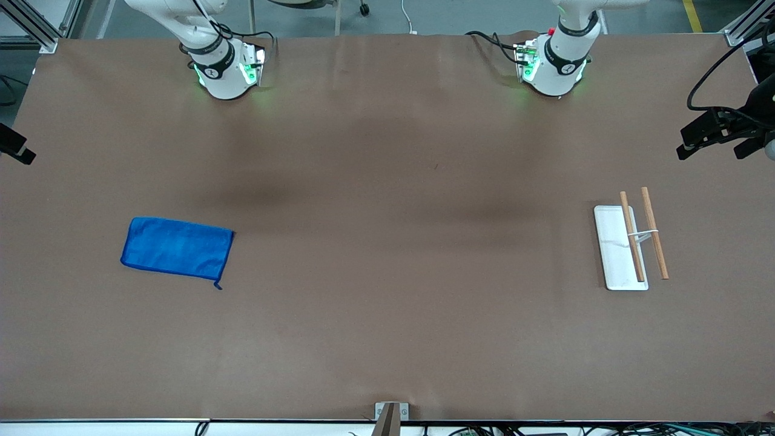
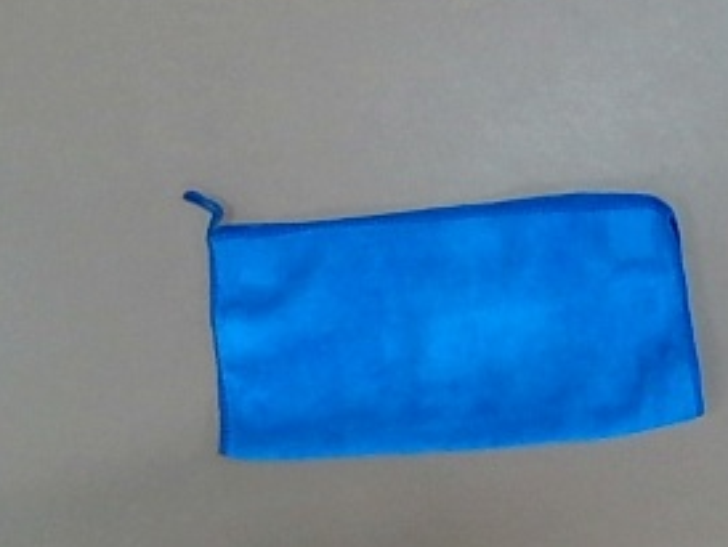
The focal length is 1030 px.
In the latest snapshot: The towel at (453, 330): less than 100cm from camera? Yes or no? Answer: yes
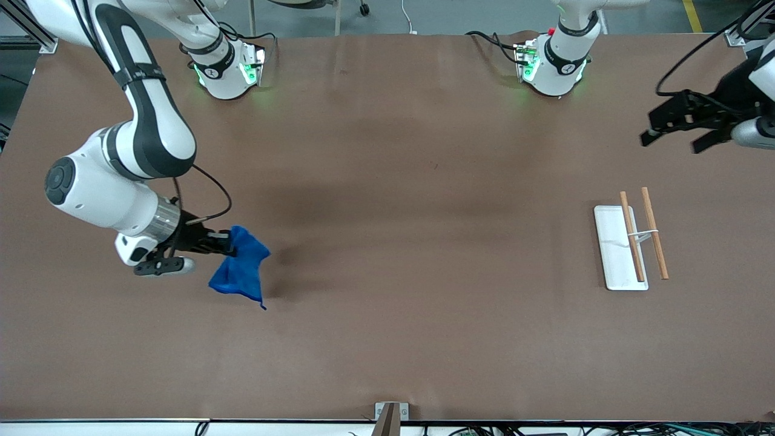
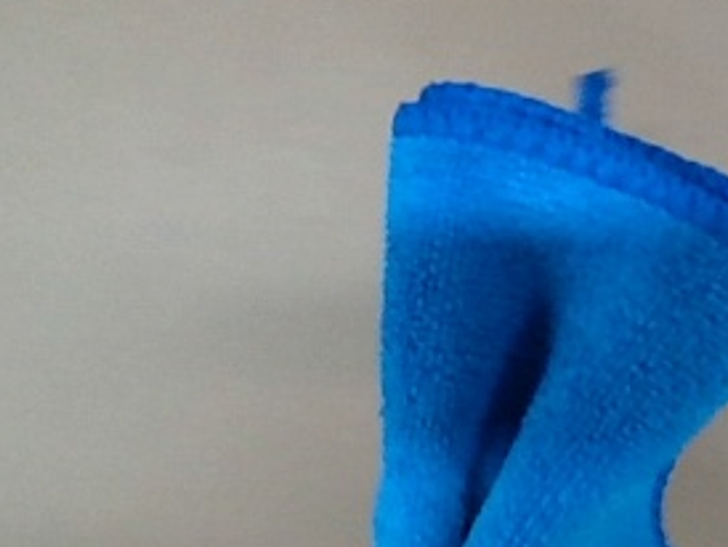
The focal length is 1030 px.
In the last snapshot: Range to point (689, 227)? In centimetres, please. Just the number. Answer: 14.2
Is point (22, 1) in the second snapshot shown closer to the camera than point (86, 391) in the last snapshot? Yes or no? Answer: no
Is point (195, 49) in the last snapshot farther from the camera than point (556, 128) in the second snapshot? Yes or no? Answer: no
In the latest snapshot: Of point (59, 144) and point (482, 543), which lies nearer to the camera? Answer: point (482, 543)
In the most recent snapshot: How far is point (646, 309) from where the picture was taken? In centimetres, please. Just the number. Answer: 14.5
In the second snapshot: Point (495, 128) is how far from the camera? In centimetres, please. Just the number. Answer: 63.2
